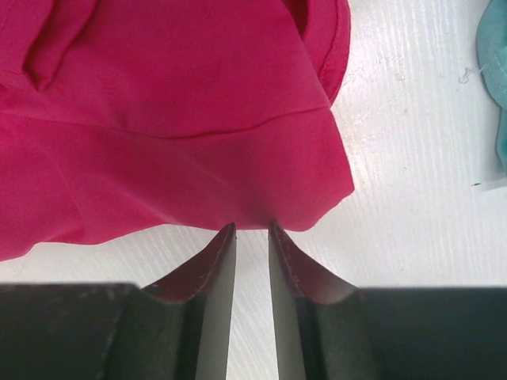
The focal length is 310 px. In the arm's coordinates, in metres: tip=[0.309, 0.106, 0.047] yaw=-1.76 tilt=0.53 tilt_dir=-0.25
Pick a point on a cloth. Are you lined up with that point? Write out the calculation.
Cloth: at (155, 112)
Where the gripper would land: (250, 209)
Offset right in the picture ≈ -0.044 m
Offset up in the picture ≈ 0.052 m
Picture right, in the arm's axes = (cos(yaw), sin(yaw)) = (cos(-1.76), sin(-1.76)) = (-0.188, -0.982)
Picture up, in the arm's axes = (-sin(yaw), cos(yaw)) = (0.982, -0.188)
Move = offset right × picture right + offset up × picture up = -0.044 × (-0.188, -0.982) + 0.052 × (0.982, -0.188) = (0.059, 0.033) m
New position = tip + move = (0.309, 0.106) + (0.059, 0.033) = (0.368, 0.139) m
Length of the move = √(0.059² + 0.033²) = 0.068 m
Lined up (within 0.02 m)? 0.068 ≥ 0.02, so no
